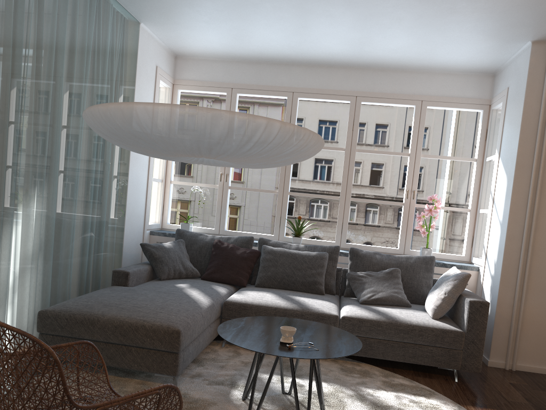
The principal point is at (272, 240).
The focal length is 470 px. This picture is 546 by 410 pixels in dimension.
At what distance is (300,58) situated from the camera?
16.4 ft

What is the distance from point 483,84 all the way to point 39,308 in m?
4.66

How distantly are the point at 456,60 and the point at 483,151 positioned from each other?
0.99 metres

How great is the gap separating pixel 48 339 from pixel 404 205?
3669 mm

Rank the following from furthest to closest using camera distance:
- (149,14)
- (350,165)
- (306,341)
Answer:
(350,165) > (149,14) > (306,341)

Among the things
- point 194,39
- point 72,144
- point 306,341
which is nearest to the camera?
point 306,341

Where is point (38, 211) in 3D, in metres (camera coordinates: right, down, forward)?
(-1.60, -0.20, 3.22)

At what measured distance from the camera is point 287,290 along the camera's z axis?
443cm

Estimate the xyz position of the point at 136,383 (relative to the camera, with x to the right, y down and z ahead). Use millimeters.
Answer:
(-866, 908, 2996)

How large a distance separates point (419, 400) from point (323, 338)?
954 mm

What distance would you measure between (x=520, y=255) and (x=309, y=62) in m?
2.88

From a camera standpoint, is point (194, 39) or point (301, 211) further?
point (301, 211)

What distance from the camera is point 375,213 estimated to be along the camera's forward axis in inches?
2273

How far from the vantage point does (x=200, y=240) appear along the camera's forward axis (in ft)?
15.6

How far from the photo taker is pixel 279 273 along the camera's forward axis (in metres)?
4.44

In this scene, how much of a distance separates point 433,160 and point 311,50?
2130 inches

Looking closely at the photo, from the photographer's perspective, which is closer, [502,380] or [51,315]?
[51,315]

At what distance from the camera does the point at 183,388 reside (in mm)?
2988

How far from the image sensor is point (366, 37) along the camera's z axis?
13.8ft

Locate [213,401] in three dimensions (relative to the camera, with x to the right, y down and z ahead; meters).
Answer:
(-0.36, 0.96, 2.83)

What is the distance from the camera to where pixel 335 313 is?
377 centimetres

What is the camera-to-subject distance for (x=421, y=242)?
55.3 metres

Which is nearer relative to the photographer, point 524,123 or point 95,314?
point 95,314
